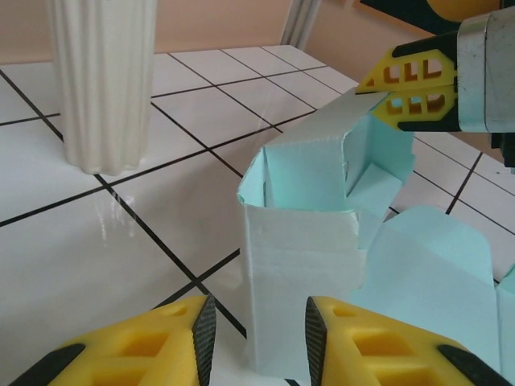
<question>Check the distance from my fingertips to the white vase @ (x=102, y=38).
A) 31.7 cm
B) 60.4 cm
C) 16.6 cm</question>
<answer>C)</answer>
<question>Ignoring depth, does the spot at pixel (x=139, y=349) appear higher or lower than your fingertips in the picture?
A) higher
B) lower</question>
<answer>B)</answer>
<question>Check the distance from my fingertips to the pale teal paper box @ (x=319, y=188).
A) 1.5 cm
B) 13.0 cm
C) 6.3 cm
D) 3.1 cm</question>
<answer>C)</answer>
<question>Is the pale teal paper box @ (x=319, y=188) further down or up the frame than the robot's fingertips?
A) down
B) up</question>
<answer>B)</answer>
